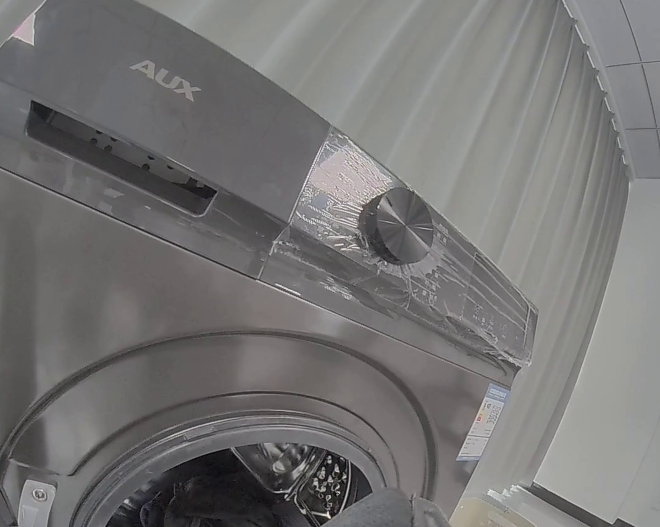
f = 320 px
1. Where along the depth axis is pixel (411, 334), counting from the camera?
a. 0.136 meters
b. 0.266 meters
b.
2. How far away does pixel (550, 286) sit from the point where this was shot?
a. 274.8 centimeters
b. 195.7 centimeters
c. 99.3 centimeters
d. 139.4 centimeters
d.
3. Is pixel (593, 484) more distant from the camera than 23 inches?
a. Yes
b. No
a.
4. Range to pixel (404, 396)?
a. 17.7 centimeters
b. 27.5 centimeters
b.
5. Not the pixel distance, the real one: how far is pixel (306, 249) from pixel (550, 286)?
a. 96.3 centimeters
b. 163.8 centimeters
b.
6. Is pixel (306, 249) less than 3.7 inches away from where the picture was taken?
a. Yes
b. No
b.
